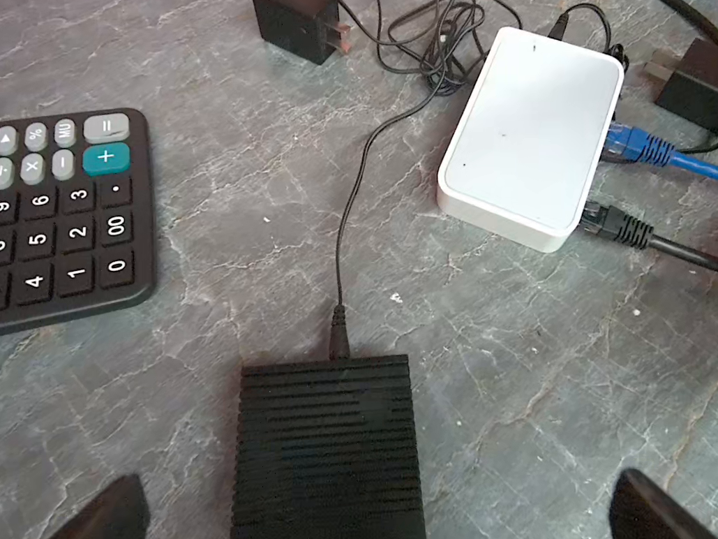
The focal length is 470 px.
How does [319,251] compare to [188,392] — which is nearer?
[188,392]

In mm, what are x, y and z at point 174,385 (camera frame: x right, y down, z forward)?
(-81, 47, 216)

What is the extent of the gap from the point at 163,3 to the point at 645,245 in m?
0.346

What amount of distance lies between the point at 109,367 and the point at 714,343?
274mm

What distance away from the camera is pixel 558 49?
244 millimetres

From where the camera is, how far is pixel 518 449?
198 mm

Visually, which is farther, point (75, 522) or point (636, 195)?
point (636, 195)

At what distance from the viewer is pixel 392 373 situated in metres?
0.186

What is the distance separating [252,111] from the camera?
0.938 ft

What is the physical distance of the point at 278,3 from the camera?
278mm

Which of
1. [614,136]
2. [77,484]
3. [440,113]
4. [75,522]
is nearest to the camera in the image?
[75,522]

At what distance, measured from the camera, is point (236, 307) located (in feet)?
0.757

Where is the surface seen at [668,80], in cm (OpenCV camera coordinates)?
(18.0, -10.3, 25.9)

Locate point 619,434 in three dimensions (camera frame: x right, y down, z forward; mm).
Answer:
(109, 63, 198)

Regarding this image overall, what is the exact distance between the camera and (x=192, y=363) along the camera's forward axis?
22.0cm

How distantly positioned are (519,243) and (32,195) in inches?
9.62

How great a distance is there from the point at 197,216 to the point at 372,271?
0.325ft

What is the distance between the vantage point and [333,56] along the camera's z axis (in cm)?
30.4

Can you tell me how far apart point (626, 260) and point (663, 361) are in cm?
4.8

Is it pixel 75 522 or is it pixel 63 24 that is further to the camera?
pixel 63 24

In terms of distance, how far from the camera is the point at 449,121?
27.6 cm

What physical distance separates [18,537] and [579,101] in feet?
0.994

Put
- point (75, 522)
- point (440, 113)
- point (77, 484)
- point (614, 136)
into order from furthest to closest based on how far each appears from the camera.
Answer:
point (440, 113), point (614, 136), point (77, 484), point (75, 522)
